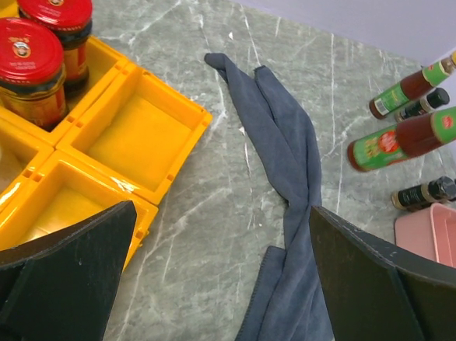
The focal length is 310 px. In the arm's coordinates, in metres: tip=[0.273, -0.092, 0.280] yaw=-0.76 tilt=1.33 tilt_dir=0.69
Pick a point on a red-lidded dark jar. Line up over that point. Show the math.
Red-lidded dark jar: pixel (25, 53)
Spot straight below the gripper: (136, 267)
Offset right in the image ≈ -0.137 m
Offset up in the image ≈ 0.156 m
Image right, in the arm's axes = (cos(yaw), sin(yaw)) = (cos(-0.76), sin(-0.76)) = (0.725, -0.689)
Image up, in the arm's axes = (-sin(yaw), cos(yaw)) = (0.689, 0.725)
Move = offset right * image right + offset up * image up = -0.137 * (0.725, -0.689) + 0.156 * (0.689, 0.725) = (0.008, 0.207) m
Target = tip + move = (0.273, -0.092) + (0.008, 0.207) = (0.281, 0.115) m
Distance to move = sqrt(0.008^2 + 0.207^2) = 0.207 m
Lined up to begin with (within 0.02 m)? 0.207 >= 0.02, so no
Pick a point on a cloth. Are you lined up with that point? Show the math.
Cloth: pixel (285, 324)
Spot straight below the gripper: (136, 267)
Offset right in the image ≈ 0.202 m
Offset up in the image ≈ -0.063 m
Image right, in the arm's axes = (cos(yaw), sin(yaw)) = (cos(-0.76), sin(-0.76)) = (0.725, -0.689)
Image up, in the arm's axes = (-sin(yaw), cos(yaw)) = (0.689, 0.725)
Move = offset right * image right + offset up * image up = 0.202 * (0.725, -0.689) + (-0.063) * (0.689, 0.725) = (0.103, -0.185) m
Target = tip + move = (0.273, -0.092) + (0.103, -0.185) = (0.376, -0.277) m
Distance to move = sqrt(0.103^2 + (-0.185)^2) = 0.212 m
Lined up (within 0.02 m)? 0.212 >= 0.02, so no
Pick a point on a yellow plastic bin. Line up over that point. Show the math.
Yellow plastic bin: pixel (138, 133)
Spot straight below the gripper: (136, 267)
Offset right in the image ≈ -0.022 m
Offset up in the image ≈ 0.180 m
Image right, in the arm's axes = (cos(yaw), sin(yaw)) = (cos(-0.76), sin(-0.76)) = (0.725, -0.689)
Image up, in the arm's axes = (-sin(yaw), cos(yaw)) = (0.689, 0.725)
Move = offset right * image right + offset up * image up = -0.022 * (0.725, -0.689) + 0.180 * (0.689, 0.725) = (0.108, 0.146) m
Target = tip + move = (0.273, -0.092) + (0.108, 0.146) = (0.381, 0.054) m
Distance to move = sqrt(0.108^2 + 0.146^2) = 0.182 m
Lined up to begin with (within 0.02 m)? 0.182 >= 0.02, so no
